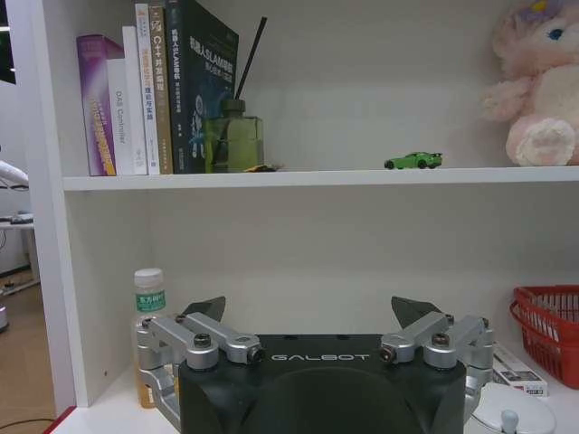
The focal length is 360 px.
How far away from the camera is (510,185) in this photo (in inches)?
26.09

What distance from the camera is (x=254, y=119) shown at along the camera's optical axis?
21.85 inches

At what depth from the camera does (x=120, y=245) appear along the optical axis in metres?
0.623

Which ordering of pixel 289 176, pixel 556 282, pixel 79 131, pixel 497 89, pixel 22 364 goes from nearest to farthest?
pixel 289 176 < pixel 79 131 < pixel 497 89 < pixel 556 282 < pixel 22 364

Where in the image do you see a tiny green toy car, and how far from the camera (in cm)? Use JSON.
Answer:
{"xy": [414, 162], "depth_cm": 49.8}

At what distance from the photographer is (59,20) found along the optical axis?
47.9 centimetres

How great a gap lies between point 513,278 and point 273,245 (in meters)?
0.473

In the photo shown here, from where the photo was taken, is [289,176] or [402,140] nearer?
[289,176]

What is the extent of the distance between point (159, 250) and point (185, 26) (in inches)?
16.87

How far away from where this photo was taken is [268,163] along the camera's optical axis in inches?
27.31

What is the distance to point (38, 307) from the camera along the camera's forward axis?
9.591ft

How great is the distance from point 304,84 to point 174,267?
44.8cm

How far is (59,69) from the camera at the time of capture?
479mm

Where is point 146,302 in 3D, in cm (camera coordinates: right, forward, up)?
(-20.9, 51.5, -11.7)

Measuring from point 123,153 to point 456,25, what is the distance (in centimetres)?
60.9

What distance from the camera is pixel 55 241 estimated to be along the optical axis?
0.752m

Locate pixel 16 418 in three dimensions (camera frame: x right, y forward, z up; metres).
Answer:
(-1.262, 1.637, -0.908)

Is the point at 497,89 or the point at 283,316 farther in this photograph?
the point at 283,316
